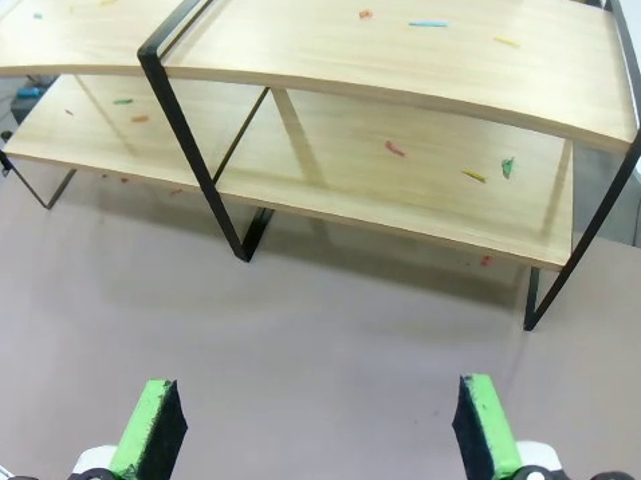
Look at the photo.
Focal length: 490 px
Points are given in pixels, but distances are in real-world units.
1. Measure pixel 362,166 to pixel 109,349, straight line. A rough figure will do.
roughly 0.43 m
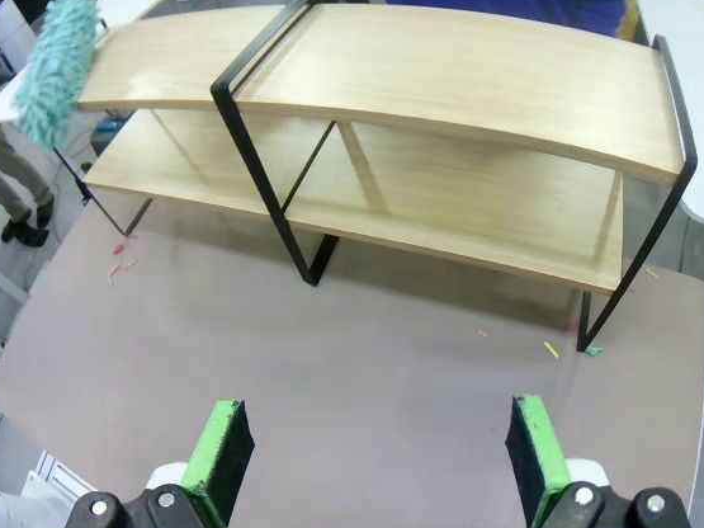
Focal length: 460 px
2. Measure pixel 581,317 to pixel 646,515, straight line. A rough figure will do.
roughly 0.58 m
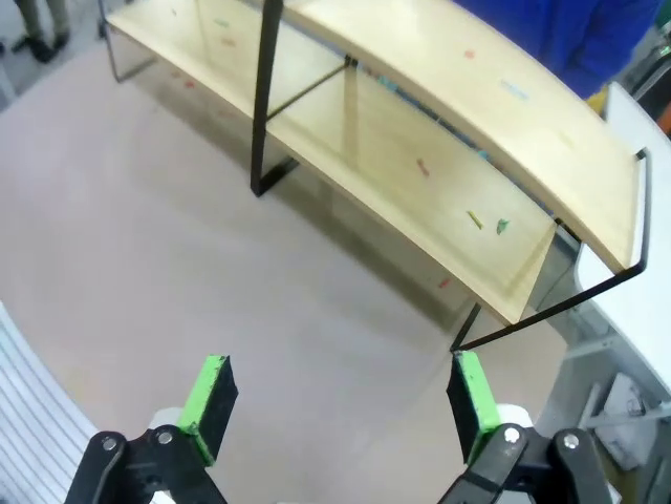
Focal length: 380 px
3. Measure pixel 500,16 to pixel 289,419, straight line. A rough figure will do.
roughly 0.84 m
